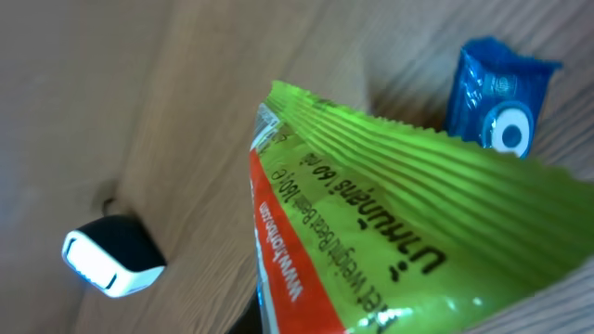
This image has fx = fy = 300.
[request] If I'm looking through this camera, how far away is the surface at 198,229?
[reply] 15.7 inches.
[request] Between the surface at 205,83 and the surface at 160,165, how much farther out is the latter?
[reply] 3.2 inches.
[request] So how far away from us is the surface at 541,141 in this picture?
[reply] 7.3 inches.
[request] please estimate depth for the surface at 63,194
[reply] 17.5 inches.
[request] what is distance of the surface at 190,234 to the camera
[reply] 16.2 inches.
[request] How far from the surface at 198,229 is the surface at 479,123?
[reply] 13.5 inches.
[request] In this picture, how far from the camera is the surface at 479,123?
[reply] 6.9 inches.
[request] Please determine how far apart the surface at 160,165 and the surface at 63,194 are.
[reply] 6.4 inches.
